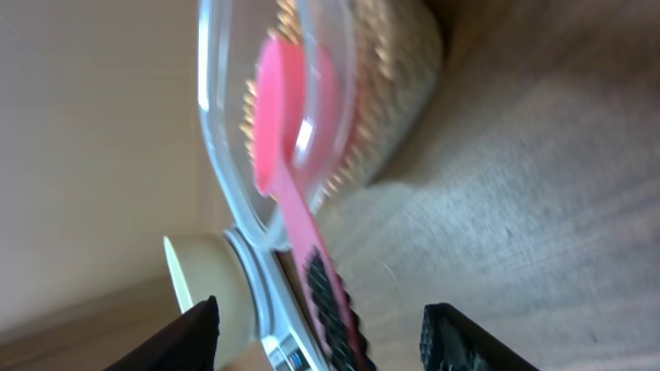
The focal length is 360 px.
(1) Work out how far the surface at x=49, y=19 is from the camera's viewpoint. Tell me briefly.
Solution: Roughly 408 millimeters.
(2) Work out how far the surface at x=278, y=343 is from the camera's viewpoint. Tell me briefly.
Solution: 410 millimeters from the camera.
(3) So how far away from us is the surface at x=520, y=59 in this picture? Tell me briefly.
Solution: 127 millimeters, roughly.
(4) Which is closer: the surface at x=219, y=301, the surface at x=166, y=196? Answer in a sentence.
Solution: The surface at x=219, y=301 is in front.
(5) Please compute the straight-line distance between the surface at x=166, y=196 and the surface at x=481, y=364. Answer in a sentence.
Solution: I get 823 millimeters.
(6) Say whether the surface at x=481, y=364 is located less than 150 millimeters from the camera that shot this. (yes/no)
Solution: yes
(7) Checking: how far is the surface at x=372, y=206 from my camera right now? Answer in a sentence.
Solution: I'd estimate 226 millimeters.
